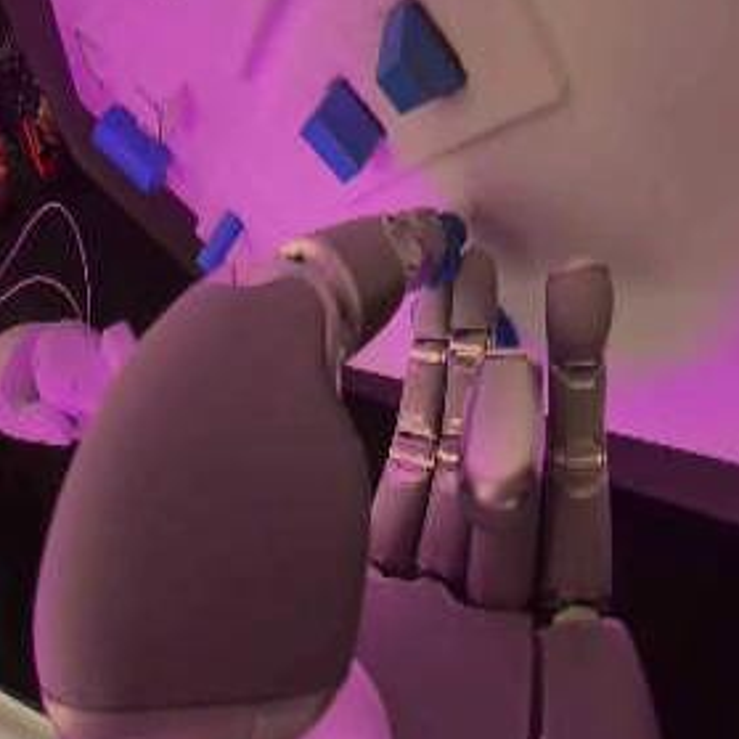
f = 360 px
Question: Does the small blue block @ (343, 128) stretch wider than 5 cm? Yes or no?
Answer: no

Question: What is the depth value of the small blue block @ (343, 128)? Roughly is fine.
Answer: approximately 10 cm

